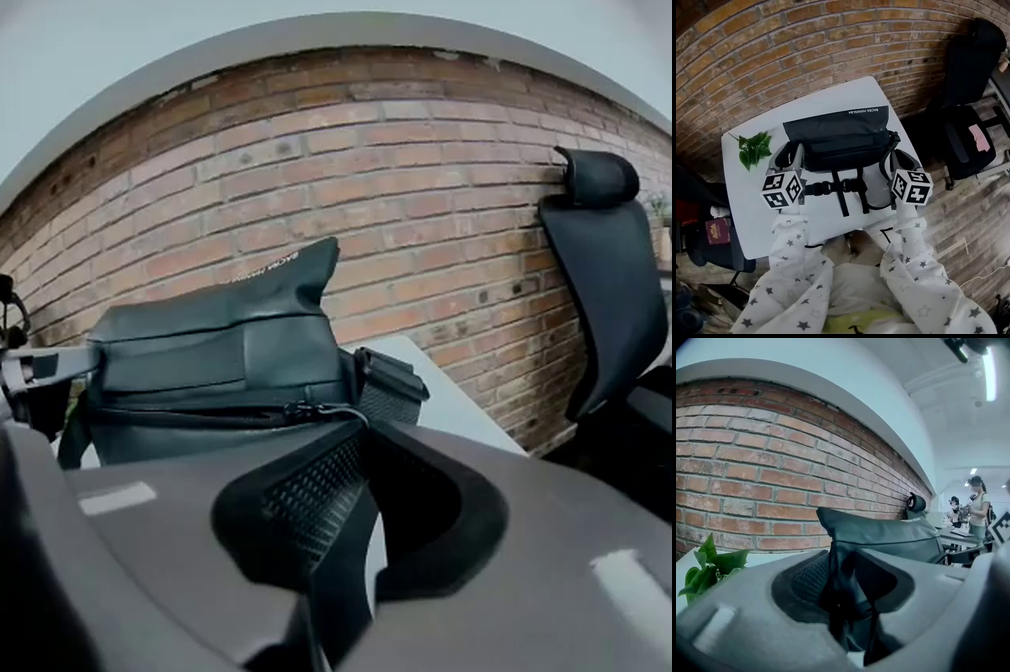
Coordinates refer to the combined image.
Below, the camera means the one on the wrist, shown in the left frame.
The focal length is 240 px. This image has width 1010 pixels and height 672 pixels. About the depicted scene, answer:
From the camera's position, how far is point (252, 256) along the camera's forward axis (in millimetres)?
468

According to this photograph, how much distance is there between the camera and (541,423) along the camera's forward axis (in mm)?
621

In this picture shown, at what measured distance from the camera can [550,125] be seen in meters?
0.347

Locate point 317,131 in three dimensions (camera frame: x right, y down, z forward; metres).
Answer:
(-0.052, -0.419, 0.392)

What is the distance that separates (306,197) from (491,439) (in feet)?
1.631

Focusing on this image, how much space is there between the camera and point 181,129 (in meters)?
0.380

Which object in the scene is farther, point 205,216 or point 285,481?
point 205,216

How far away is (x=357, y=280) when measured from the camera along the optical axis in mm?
482

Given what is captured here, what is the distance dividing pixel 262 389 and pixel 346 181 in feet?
1.489

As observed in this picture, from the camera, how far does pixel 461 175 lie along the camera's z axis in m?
0.413

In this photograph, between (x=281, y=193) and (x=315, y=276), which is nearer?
(x=315, y=276)

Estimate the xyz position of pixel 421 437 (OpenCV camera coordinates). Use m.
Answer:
(0.033, 0.042, 0.089)

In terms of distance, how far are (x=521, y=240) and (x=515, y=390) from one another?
1.397 ft

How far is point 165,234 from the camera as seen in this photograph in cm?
45.1

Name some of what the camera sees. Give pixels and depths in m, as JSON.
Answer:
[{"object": "zipper", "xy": [184, 415], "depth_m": 0.139}]

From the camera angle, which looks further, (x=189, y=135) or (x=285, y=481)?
(x=189, y=135)

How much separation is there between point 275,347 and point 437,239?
46.4 cm

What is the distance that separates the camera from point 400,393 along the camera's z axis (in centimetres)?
12.9
